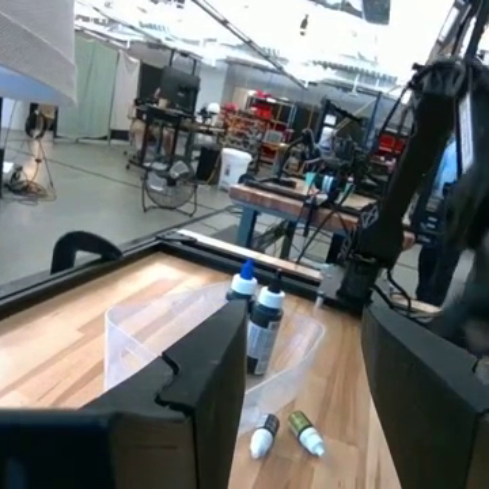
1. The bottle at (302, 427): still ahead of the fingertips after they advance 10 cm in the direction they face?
Yes
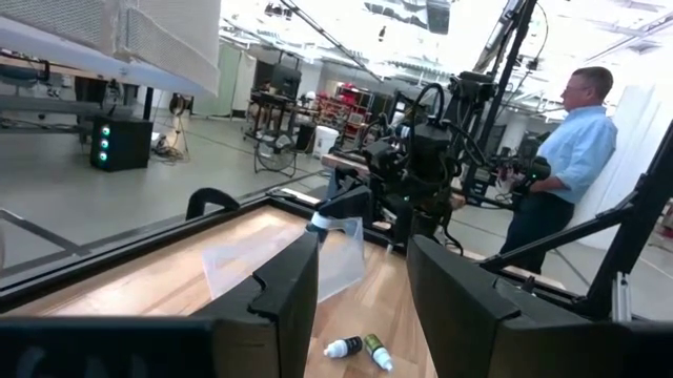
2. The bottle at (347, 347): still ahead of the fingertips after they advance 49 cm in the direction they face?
No
